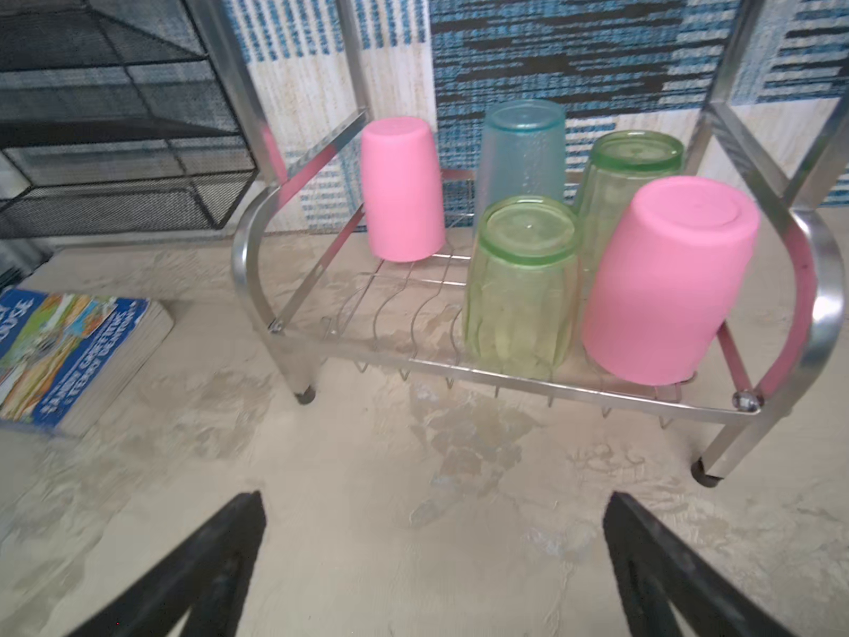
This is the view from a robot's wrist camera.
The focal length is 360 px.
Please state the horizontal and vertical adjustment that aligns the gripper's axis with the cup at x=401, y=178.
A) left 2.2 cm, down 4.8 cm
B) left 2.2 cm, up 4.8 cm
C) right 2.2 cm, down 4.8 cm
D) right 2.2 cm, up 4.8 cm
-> B
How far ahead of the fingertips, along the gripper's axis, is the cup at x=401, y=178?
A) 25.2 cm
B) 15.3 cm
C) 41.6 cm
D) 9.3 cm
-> A
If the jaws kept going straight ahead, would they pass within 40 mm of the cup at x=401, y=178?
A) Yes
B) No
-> B
